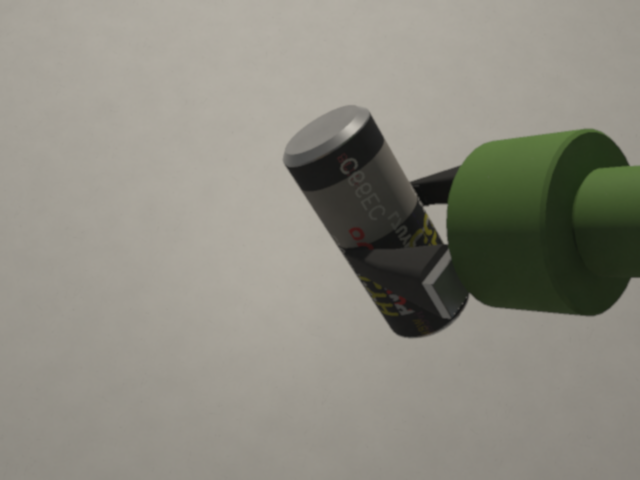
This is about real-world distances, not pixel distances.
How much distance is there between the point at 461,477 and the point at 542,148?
1.115 meters

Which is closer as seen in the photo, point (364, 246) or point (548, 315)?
point (364, 246)

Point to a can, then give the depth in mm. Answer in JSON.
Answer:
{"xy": [365, 203], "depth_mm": 361}

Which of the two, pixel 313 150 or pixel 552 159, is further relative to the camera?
pixel 313 150

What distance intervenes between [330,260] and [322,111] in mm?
408

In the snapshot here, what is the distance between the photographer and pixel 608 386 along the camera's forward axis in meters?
1.374

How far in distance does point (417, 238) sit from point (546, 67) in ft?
5.129

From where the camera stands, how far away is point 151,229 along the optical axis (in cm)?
151.9

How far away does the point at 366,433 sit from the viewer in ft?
4.317

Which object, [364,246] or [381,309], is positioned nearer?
[364,246]

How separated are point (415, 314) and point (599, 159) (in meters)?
0.140

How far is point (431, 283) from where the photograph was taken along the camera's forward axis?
0.998 ft

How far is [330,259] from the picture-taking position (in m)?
1.495

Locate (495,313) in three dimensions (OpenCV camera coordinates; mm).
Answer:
(363, 152, 1444)

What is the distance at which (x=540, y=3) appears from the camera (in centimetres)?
189.7

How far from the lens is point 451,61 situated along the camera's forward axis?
178.4 centimetres

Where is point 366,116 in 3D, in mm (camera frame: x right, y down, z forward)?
(24, -63, 358)

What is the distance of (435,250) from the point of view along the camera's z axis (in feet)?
1.037
